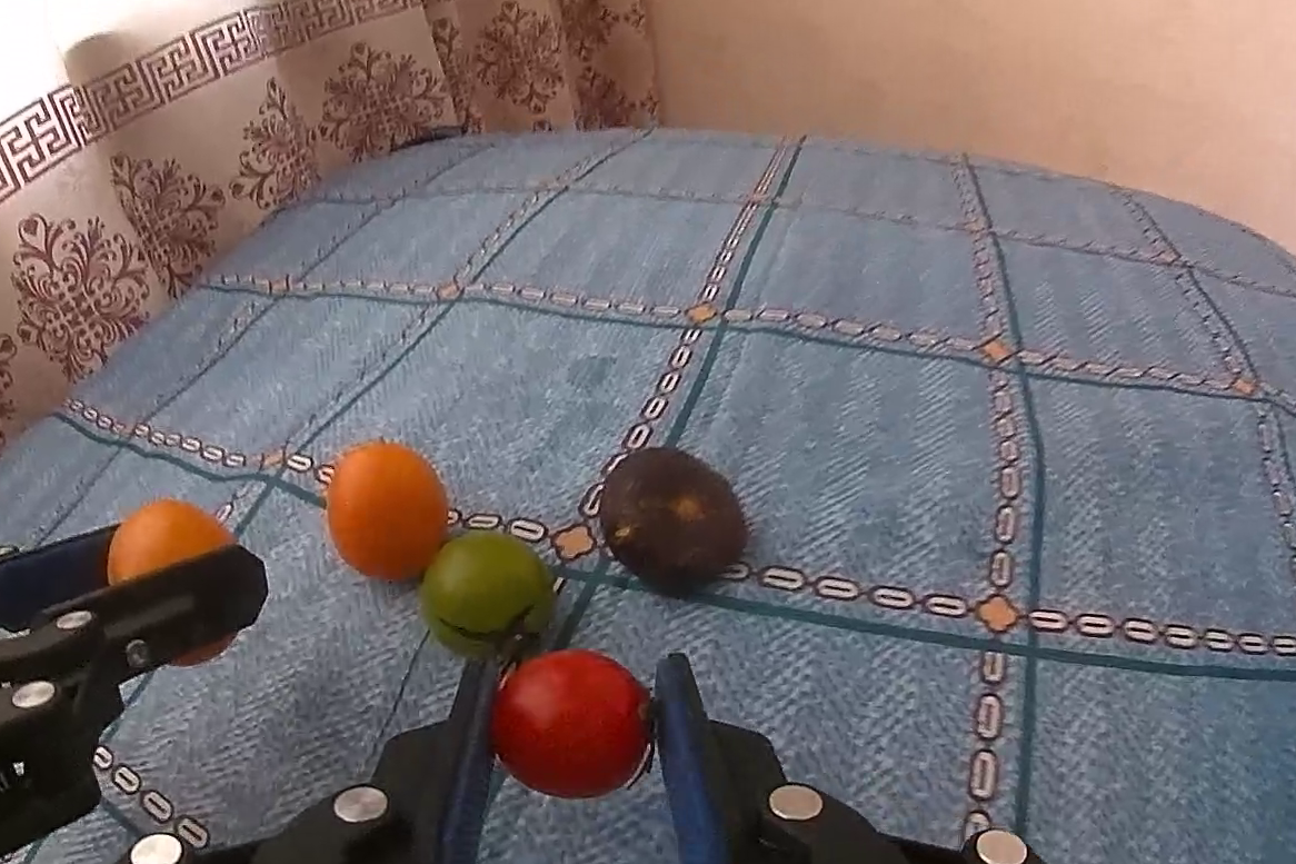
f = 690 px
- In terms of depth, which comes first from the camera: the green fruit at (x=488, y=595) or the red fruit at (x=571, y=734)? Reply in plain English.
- Looking at the green fruit at (x=488, y=595) and the red fruit at (x=571, y=734), what sits nearer the lens is the red fruit.
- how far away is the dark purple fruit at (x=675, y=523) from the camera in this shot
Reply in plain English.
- The z-distance from the camera to the dark purple fruit at (x=675, y=523) is 178 mm.
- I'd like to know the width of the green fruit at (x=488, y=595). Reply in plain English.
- The green fruit at (x=488, y=595) has a width of 34 mm.
